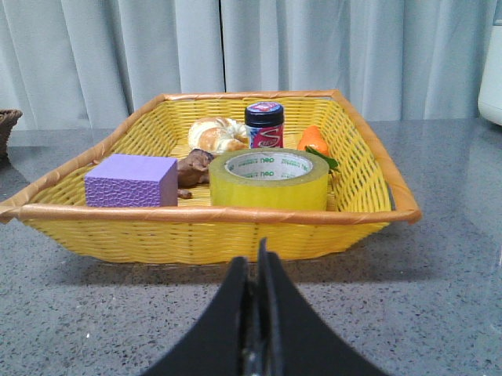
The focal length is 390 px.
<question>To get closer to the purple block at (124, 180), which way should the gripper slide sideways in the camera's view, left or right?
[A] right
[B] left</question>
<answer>B</answer>
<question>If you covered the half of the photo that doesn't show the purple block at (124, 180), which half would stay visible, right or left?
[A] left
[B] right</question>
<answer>A</answer>
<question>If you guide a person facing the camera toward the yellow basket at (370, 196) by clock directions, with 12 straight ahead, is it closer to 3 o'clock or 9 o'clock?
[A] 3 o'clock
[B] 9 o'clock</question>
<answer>B</answer>
